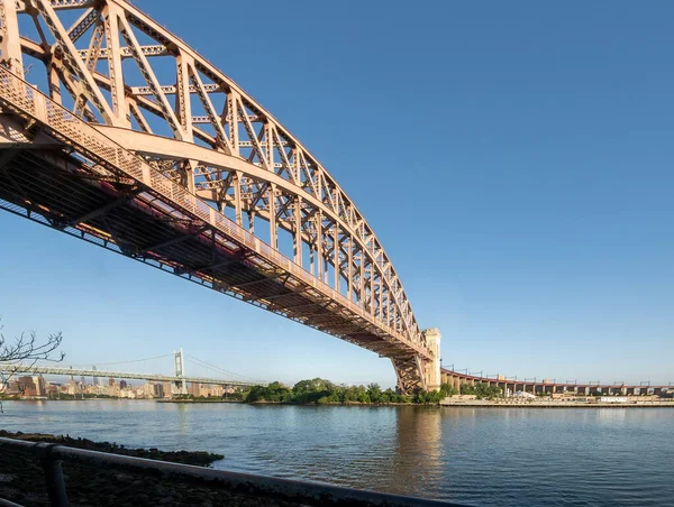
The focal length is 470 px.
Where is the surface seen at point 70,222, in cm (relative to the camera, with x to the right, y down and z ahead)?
(-1290, -149, 2261)

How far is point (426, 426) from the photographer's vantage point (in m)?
49.1

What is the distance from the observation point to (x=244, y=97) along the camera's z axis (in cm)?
2959

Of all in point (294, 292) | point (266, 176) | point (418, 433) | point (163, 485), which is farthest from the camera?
point (418, 433)

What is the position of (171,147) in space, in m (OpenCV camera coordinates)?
(-7.84, -5.03, 22.14)

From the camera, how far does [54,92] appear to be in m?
21.1

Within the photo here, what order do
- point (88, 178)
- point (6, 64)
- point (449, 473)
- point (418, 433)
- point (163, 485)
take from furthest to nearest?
point (418, 433) > point (449, 473) > point (88, 178) > point (6, 64) > point (163, 485)

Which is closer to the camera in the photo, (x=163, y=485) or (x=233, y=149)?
(x=163, y=485)

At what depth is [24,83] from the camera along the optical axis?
14.7 m

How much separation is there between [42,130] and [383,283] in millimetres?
52913

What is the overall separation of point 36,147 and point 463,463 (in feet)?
87.7

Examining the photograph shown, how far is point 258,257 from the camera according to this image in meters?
29.6

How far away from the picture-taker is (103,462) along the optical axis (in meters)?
2.83

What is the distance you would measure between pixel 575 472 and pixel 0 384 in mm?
27708

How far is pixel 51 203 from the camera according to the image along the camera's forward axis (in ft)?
70.6

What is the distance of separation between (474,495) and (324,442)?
1816 cm

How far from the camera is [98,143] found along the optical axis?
18047mm

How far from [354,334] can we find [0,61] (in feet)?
156

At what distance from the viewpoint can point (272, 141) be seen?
109 feet

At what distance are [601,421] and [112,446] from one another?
60638 mm

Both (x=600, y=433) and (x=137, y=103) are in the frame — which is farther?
(x=600, y=433)

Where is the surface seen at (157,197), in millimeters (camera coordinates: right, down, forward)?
(-8182, -2539, 21359)

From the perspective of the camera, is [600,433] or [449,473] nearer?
[449,473]
